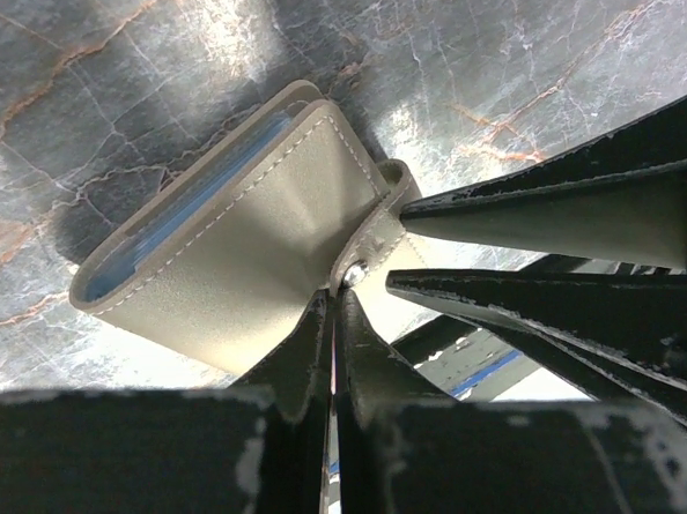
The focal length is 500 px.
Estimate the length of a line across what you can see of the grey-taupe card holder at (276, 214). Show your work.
Real span ~ 8.0 cm
Edge pixels: (178, 352), (395, 161)
Span in pixels = sqrt((395 - 178)**2 + (352 - 161)**2) = 289 px
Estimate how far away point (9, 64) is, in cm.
8.9
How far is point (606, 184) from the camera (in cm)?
9.9
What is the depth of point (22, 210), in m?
0.107
